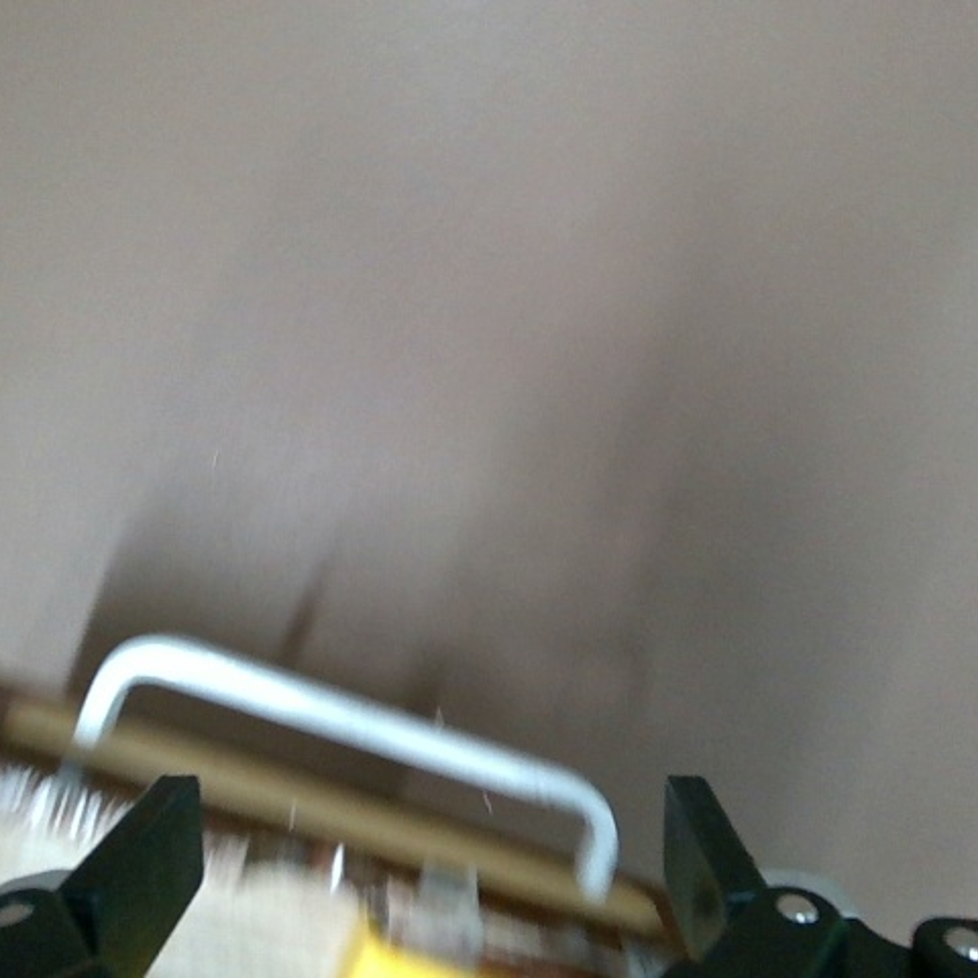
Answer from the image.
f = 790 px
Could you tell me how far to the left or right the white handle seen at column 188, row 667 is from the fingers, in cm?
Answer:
11 cm left
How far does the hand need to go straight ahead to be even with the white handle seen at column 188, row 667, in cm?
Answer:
16 cm
